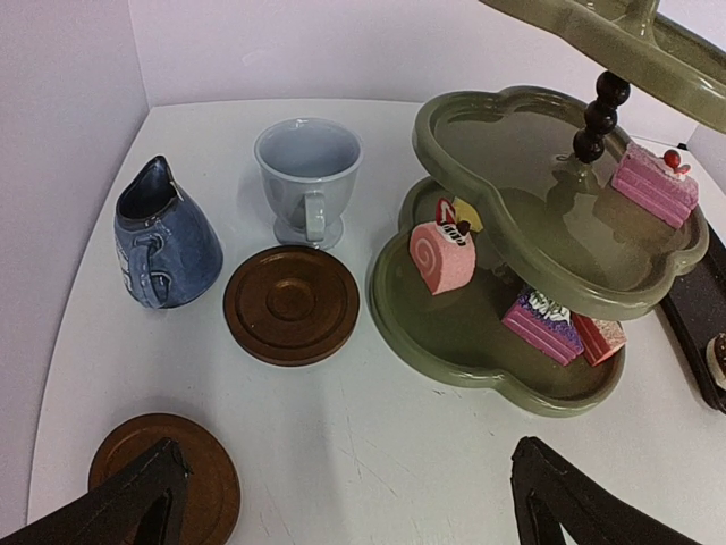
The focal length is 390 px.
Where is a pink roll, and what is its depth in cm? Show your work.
Pixel: (442, 252)
Opposite edges: (431, 221), (457, 287)
Span in the image = sqrt((457 - 431)^2 + (287 - 221)^2) = 71 px
True span ≈ 6.1 cm
Distance from the camera = focal length * true span / span in the image = 390 * 6.1 / 71 = 33.5 cm
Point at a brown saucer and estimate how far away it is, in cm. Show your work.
Pixel: (290, 298)
Opposite edges: (224, 306), (359, 306)
Span in the image = 359 - 224 = 135 px
True span ≈ 10.8 cm
Distance from the camera = focal length * true span / span in the image = 390 * 10.8 / 135 = 31.2 cm
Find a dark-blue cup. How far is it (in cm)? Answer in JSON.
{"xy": [167, 243], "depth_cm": 26.0}
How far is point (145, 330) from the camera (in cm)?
28.3
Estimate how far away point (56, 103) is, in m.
0.26
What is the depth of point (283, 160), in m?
0.32
